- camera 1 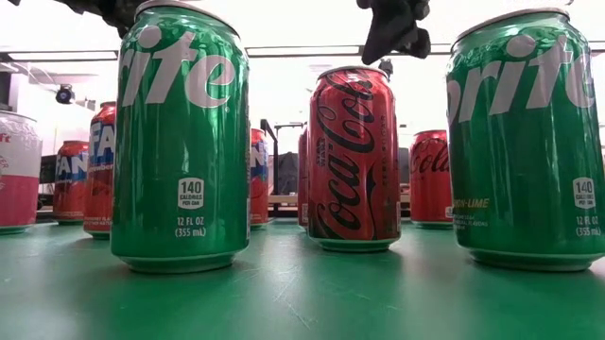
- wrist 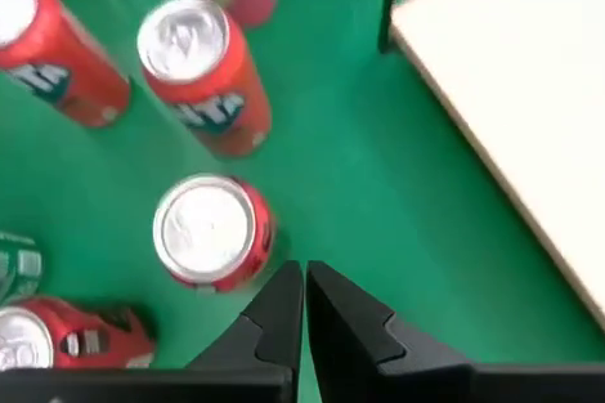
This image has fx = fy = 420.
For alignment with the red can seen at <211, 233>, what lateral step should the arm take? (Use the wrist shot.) Left 4.0 centimeters.
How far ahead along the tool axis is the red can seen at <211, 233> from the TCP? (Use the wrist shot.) Approximately 9.8 centimeters.
